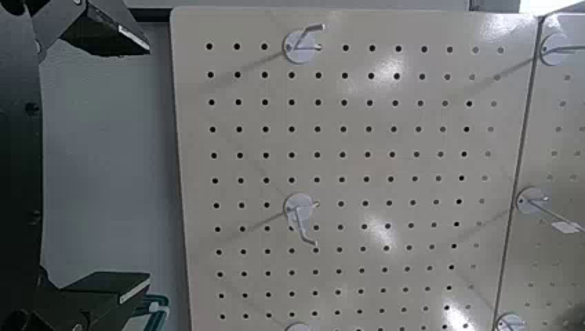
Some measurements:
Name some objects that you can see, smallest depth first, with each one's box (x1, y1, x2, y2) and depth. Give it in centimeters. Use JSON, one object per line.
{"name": "white wall hook", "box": [283, 23, 326, 63], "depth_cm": 31.4}
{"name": "white pegboard", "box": [171, 7, 537, 331], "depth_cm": 34.4}
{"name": "white wall hook", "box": [284, 193, 319, 247], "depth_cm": 34.6}
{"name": "white wall hook", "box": [516, 188, 585, 233], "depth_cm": 36.4}
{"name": "white tag", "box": [551, 222, 581, 233], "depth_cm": 36.6}
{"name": "white pegboard", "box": [499, 14, 585, 331], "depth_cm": 38.8}

